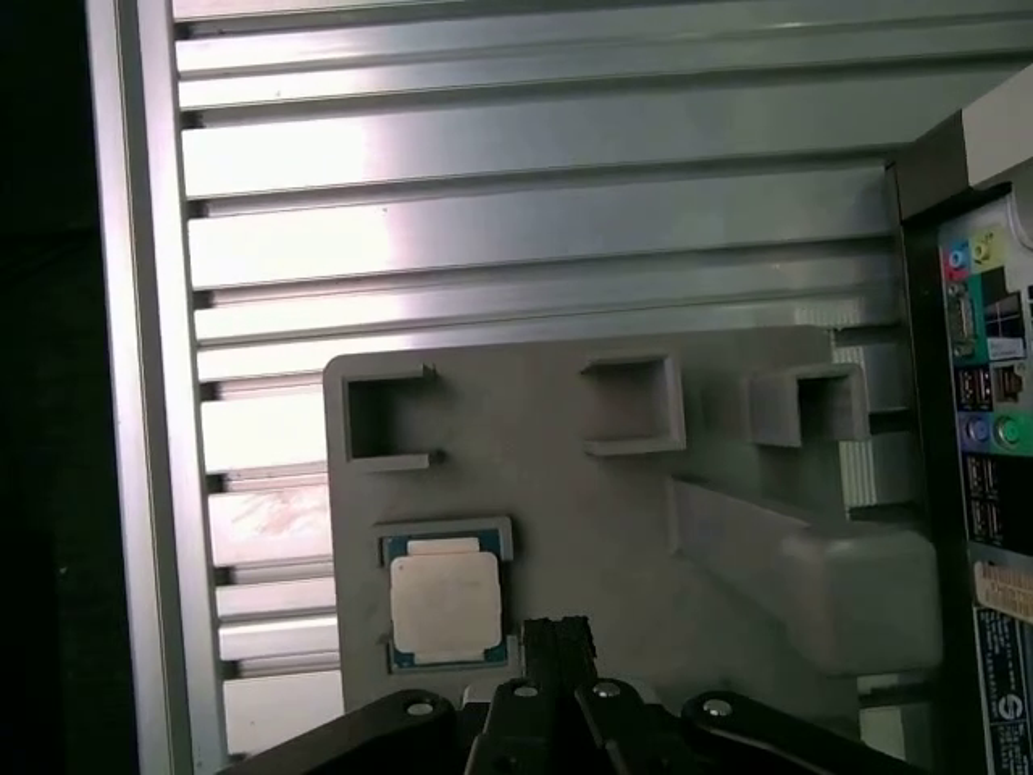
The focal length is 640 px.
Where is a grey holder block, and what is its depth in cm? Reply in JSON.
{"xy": [636, 396], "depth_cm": 27.1}
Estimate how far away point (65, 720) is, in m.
1.084
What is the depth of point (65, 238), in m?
1.099
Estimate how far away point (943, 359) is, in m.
0.263
